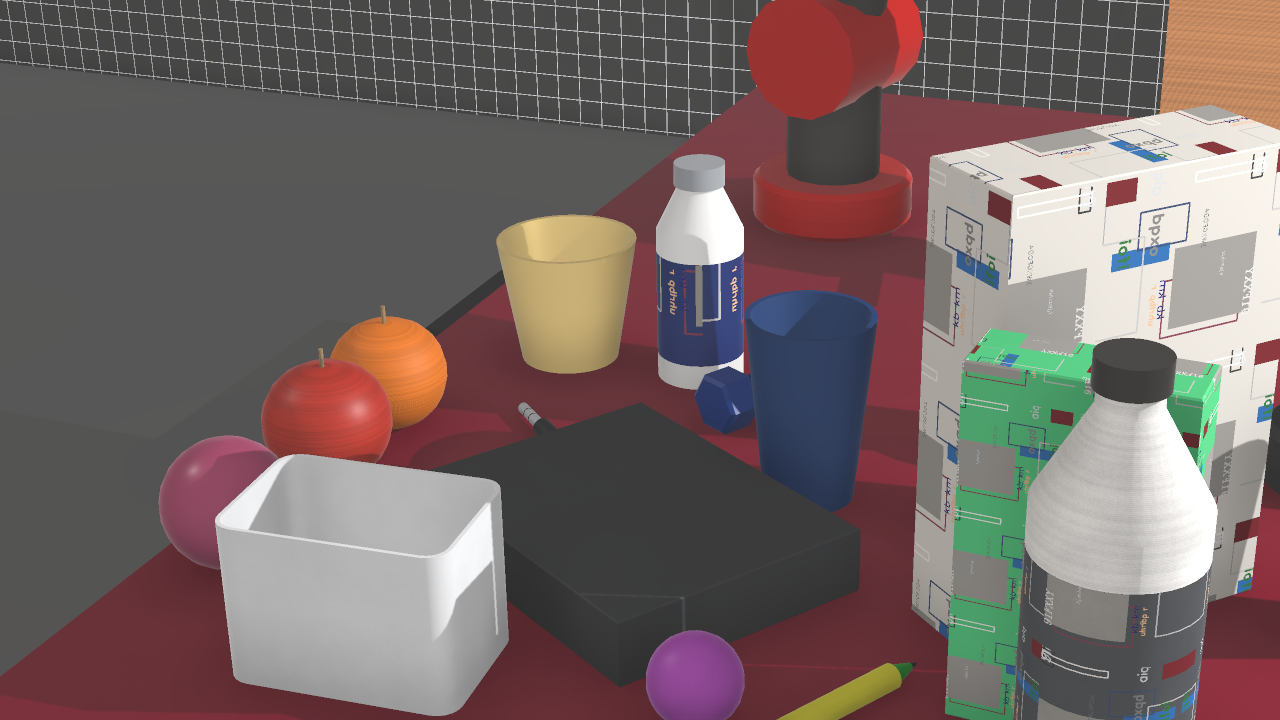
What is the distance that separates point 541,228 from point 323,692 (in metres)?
0.425

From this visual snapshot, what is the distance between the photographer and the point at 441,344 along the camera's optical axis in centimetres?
125.7

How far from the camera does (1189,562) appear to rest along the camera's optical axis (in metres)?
0.733

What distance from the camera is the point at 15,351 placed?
11.312 feet

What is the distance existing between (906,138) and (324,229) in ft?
8.210

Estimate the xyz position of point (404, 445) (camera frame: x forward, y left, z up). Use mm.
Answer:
(1127, 133, -48)

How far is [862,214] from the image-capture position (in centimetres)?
139.9

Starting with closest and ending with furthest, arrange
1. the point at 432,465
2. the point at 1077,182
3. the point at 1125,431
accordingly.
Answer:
1. the point at 1125,431
2. the point at 1077,182
3. the point at 432,465

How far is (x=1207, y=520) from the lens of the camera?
736 mm

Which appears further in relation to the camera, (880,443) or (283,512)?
(880,443)

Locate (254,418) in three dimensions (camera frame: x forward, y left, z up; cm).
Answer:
(318.2, 61.4, -9.3)

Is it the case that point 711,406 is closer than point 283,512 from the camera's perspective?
No

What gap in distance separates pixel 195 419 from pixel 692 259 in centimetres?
216.5

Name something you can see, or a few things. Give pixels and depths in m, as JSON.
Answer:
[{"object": "bolt", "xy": [726, 400], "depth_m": 1.119}]

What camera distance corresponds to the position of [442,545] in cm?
93.4

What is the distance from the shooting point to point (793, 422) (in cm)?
101.7

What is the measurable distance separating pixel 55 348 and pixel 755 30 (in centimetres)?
235.0

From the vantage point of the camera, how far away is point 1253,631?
36.62 inches
